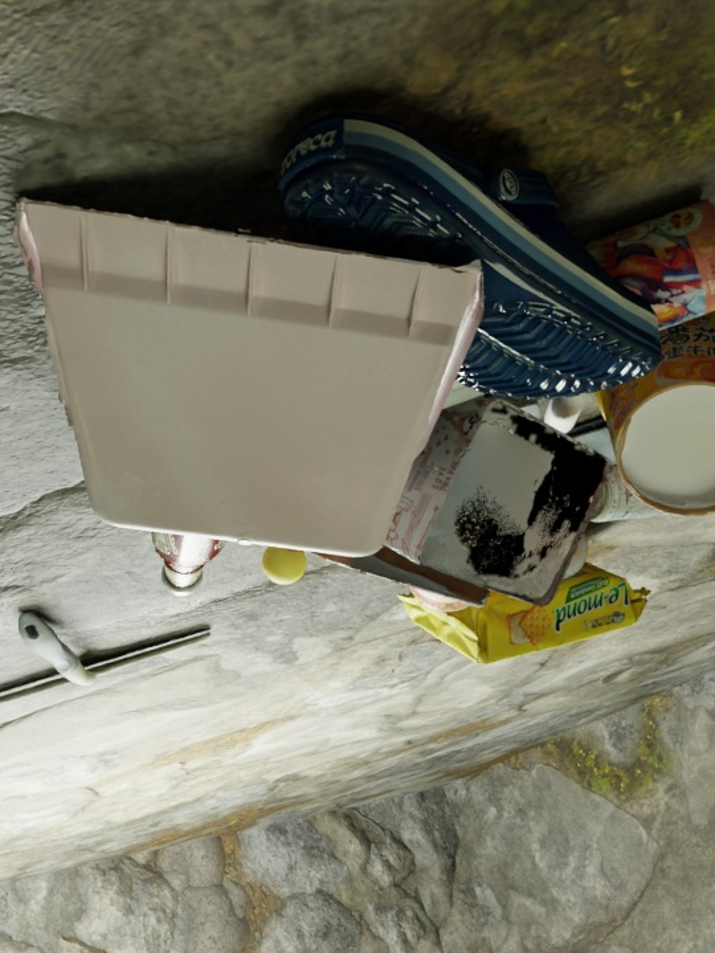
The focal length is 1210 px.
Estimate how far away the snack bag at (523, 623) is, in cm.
135.9
